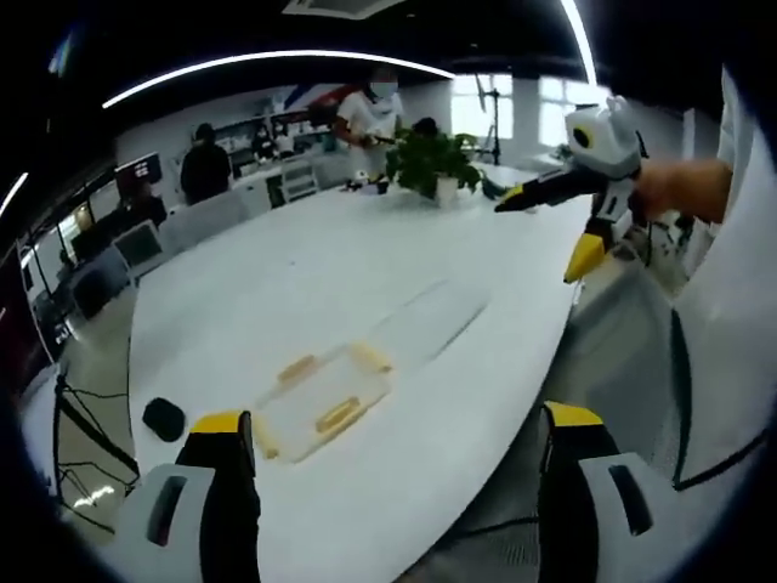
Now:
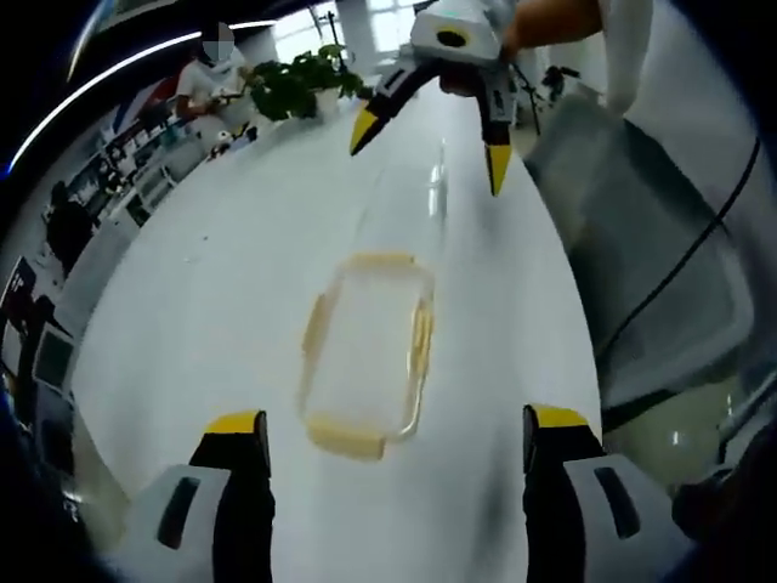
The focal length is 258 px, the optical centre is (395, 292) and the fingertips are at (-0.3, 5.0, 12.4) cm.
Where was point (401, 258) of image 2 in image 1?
[379, 364]
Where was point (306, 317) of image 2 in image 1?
[295, 360]
